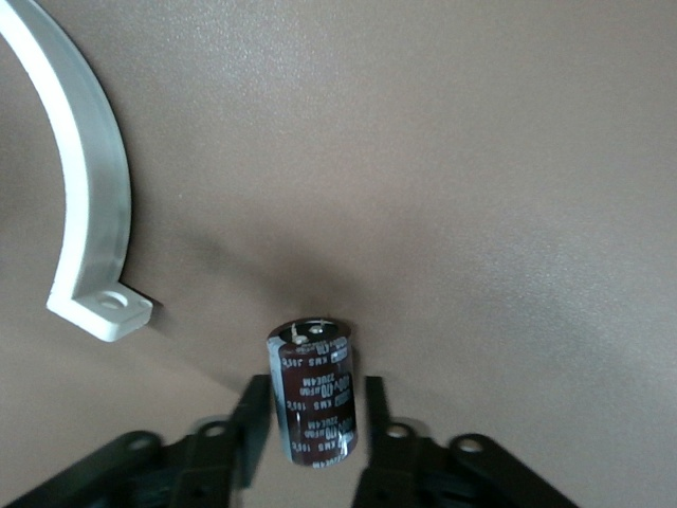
**To grasp the dark brown electrolytic capacitor at pixel (314, 393), what opening width is needed, in cm?**
2.8 cm

**Depth of the dark brown electrolytic capacitor at pixel (314, 393) from the viewer, in cm?**
13.3 cm

**Along its longest axis, how long is the dark brown electrolytic capacitor at pixel (314, 393), in cm?**
5.1 cm

